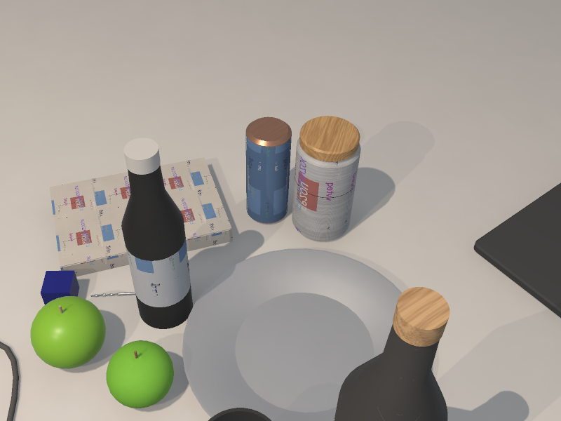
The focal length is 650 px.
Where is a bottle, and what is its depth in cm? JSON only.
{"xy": [155, 241], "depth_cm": 61.6}
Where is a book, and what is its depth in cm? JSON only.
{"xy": [104, 205], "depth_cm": 81.3}
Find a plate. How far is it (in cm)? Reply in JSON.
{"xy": [286, 332], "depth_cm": 71.1}
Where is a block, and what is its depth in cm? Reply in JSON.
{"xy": [59, 285], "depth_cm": 71.4}
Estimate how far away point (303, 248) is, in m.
0.778
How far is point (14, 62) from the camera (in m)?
1.069
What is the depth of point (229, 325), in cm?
71.2
